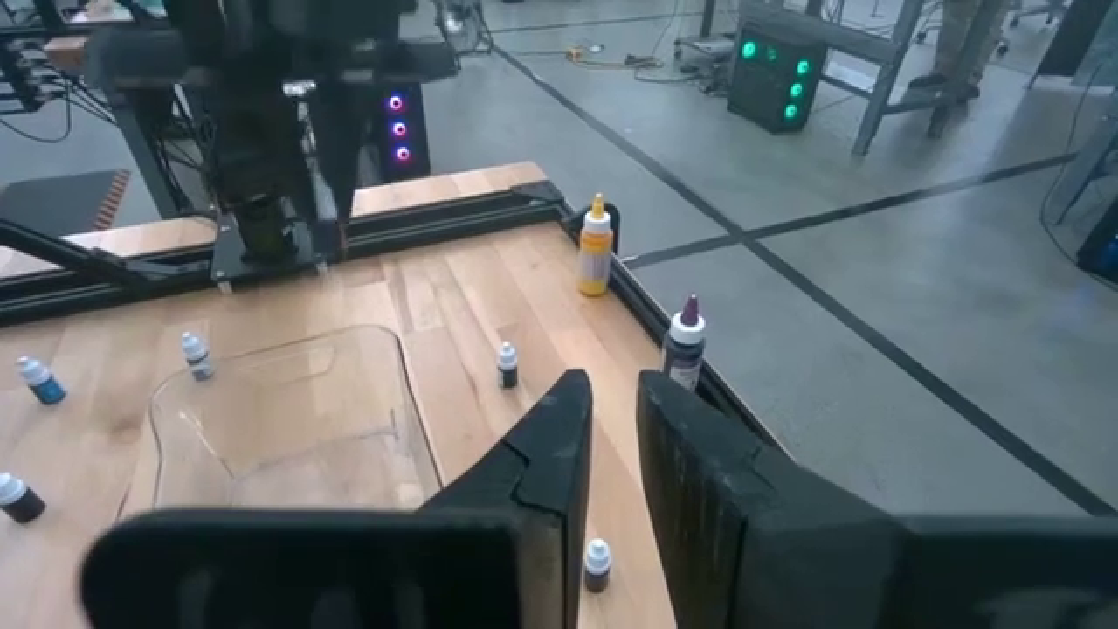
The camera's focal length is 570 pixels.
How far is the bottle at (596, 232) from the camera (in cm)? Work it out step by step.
Physical span ≈ 11.5 cm
Endpoints: (591, 296), (600, 195)
Span in the image = √((600 − 591)² + (296 − 195)²) = 101 px
Depth = focal length × physical span / span in the image = 570 × 11.5 / 101 = 64.9 cm
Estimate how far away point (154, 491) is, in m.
0.44
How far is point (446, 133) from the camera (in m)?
3.18
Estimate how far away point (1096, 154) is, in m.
2.44
